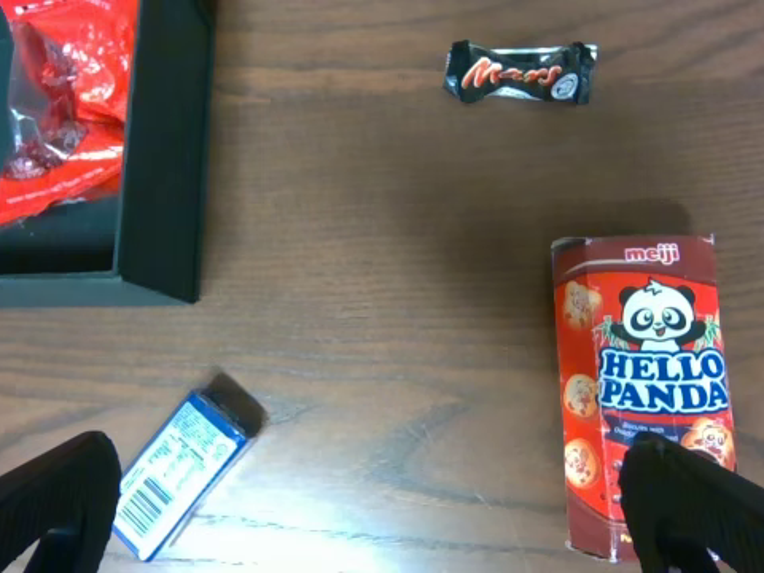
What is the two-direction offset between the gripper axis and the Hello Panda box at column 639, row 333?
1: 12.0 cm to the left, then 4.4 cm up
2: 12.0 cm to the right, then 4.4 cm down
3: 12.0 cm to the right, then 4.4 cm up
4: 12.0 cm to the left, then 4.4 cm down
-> 2
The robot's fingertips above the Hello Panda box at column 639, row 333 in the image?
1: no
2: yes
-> 1
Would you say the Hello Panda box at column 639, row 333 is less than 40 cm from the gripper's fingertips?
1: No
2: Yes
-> 2
